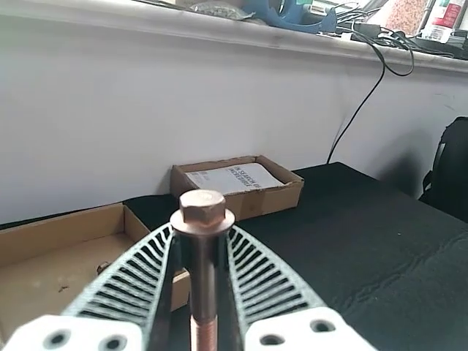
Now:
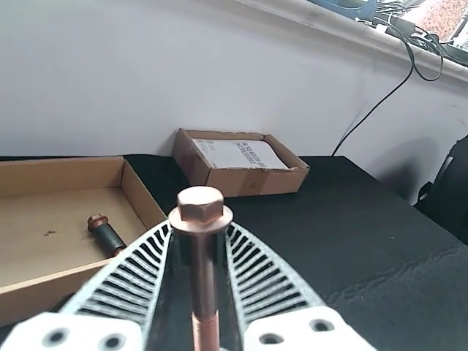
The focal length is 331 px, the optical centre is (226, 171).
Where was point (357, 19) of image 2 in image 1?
[320, 33]
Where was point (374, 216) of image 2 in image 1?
[377, 215]
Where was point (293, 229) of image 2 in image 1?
[298, 242]
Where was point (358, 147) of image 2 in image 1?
[351, 150]
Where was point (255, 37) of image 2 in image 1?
[228, 69]
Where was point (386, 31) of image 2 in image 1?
[351, 38]
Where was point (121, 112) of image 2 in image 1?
[114, 162]
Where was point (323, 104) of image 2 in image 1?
[306, 116]
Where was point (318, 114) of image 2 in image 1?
[304, 127]
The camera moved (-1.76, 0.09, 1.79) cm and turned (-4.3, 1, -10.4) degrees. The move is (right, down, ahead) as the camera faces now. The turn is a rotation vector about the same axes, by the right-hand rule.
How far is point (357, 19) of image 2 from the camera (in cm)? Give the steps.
Match in image 1: (320, 33)
Lens distortion: small
With the camera's turn undone = (320, 33) rotated by (4.3, -1, 10.4) degrees = (343, 23)
Parallax in x = 343 − 357 = -14 px
Pixels from centre = 343 − 226 = 117 px
Depth = (focal length × move right − pixels from centre × move ahead) ÷ parallax = (331 × (-1.76) − 117 × 1.79) ÷ (-14) = (-582.56 − 209.43) ÷ (-14) = -791.99 ÷ (-14) = 56.6 cm
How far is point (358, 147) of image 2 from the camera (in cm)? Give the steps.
Match in image 1: (351, 150)
Lens distortion: small
With the camera's turn undone = (351, 150) rotated by (4.3, -1, 10.4) degrees = (349, 148)
Parallax in x = 349 − 358 = -9 px, too small to triangulate
Depth by eye ≈ 84.9 cm
